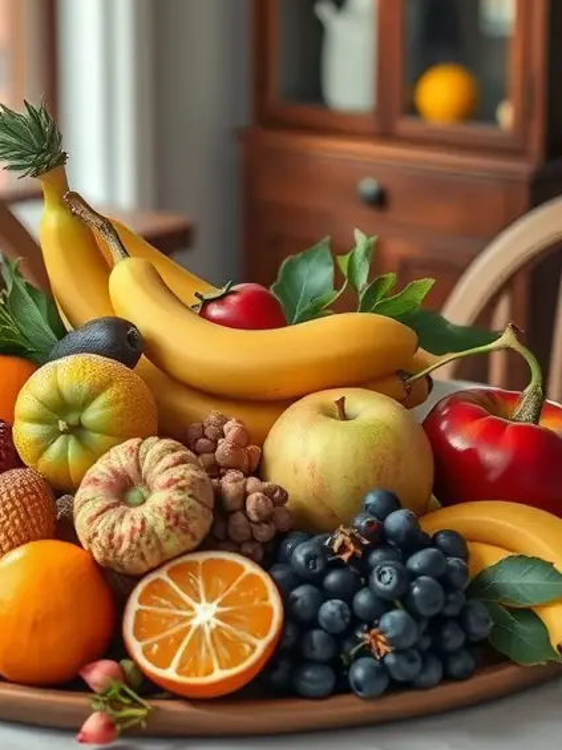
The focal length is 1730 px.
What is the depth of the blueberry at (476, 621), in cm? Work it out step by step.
Endpoints: (476, 600), (476, 642)
Physical size ≈ 2.5 cm
Apparent size = 642 - 600 = 42 px
Distance from the camera = focal length * physical size / apparent size = 1730 * 2.5 / 42 = 103.0 cm
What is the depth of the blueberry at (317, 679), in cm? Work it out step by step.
Endpoints: (293, 681), (336, 681)
Physical size ≈ 2.4 cm
Apparent size = 336 - 293 = 43 px
Distance from the camera = focal length * physical size / apparent size = 1730 * 2.4 / 43 = 96.6 cm
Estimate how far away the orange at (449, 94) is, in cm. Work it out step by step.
Endpoints: (413, 94), (478, 94)
Physical size ≈ 12.2 cm
Apparent size = 478 - 413 = 65 px
Distance from the camera = focal length * physical size / apparent size = 1730 * 12.2 / 65 = 324.7 cm
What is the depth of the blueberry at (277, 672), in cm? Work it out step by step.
Endpoints: (279, 655), (279, 693)
Physical size ≈ 2.2 cm
Apparent size = 693 - 655 = 38 px
Distance from the camera = focal length * physical size / apparent size = 1730 * 2.2 / 38 = 100.2 cm
